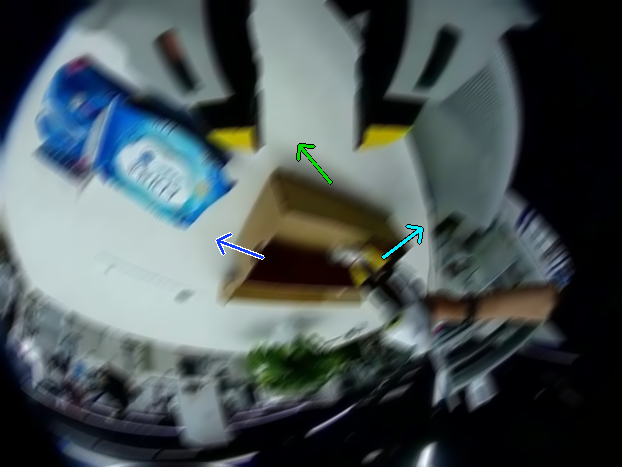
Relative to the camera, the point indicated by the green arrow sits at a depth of 10.1 inches.
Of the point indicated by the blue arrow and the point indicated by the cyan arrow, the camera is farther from the point indicated by the cyan arrow.
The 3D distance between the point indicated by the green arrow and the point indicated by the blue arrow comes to 8.5 inches.
